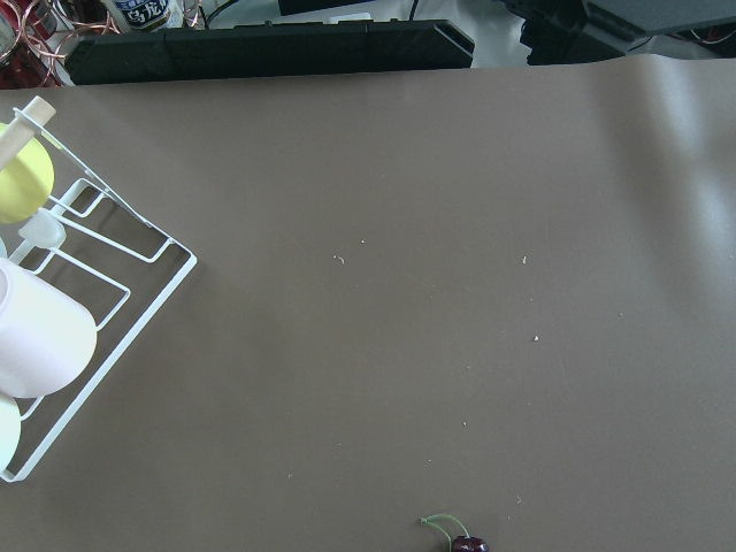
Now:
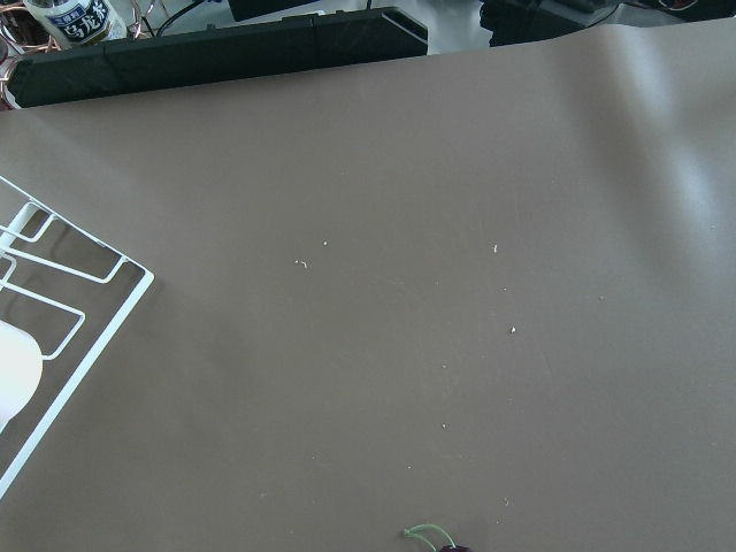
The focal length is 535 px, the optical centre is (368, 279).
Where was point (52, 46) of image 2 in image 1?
[109, 27]
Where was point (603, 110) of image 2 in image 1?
[635, 136]
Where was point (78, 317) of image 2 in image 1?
[124, 293]
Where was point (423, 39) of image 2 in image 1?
[469, 52]
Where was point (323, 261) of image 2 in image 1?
[360, 259]
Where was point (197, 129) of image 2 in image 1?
[246, 121]
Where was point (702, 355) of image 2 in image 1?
[710, 377]
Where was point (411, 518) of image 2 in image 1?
[428, 507]
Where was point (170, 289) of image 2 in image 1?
[212, 273]
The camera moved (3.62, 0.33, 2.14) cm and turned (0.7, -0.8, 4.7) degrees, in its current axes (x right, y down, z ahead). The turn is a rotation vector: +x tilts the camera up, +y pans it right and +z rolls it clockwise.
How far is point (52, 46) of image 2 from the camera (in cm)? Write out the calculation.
In image 1: (109, 27)
Lens distortion: small
Without the rotation = (109, 27) rotated by (-0.7, 0.8, -4.7) degrees = (100, 58)
Parallax in x = 100 - 52 = 48 px
Pixels from centre = 100 - 368 = -268 px
Depth = (focal length · move right - pixels from centre · move ahead) / parallax = (535 · 3.62 - (-268) · 2.14) / 48 = (1936.7 - (-573.52)) / 48 = 2510.22 / 48 = 52.3 cm
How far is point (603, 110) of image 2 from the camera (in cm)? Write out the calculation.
In image 1: (635, 136)
Lens distortion: small
Without the rotation = (635, 136) rotated by (-0.7, 0.8, -4.7) degrees = (631, 120)
Parallax in x = 631 - 603 = 28 px
Pixels from centre = 631 - 368 = 263 px
Depth = (focal length · move right - pixels from centre · move ahead) / parallax = (535 · 3.62 - 263 · 2.14) / 28 = (1936.7 - 562.82) / 28 = 1373.88 / 28 = 49.1 cm
